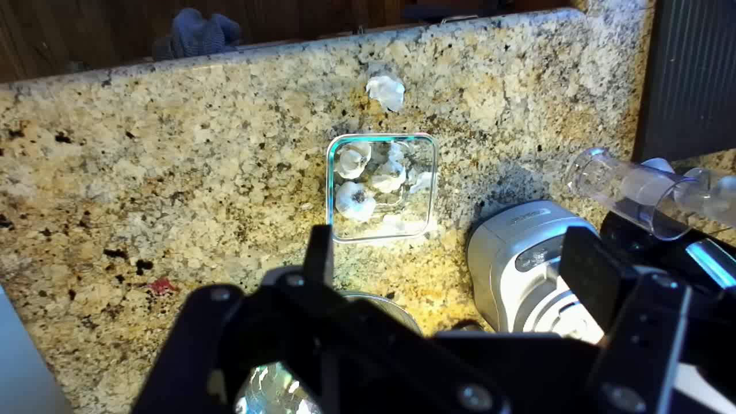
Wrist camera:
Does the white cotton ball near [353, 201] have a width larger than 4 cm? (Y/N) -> Y
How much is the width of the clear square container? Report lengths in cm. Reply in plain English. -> I'd put it at 18.6 cm.
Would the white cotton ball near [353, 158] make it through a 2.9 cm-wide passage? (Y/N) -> N
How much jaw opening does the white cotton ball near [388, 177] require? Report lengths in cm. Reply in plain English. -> I'd say 4.4 cm.
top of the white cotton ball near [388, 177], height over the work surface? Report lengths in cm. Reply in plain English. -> Its top is 3.0 cm up.
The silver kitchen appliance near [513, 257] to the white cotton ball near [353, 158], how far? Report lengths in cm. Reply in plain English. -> About 28.6 cm.
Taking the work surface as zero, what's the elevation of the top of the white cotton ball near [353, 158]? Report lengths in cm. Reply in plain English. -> Its top is 4.1 cm up.
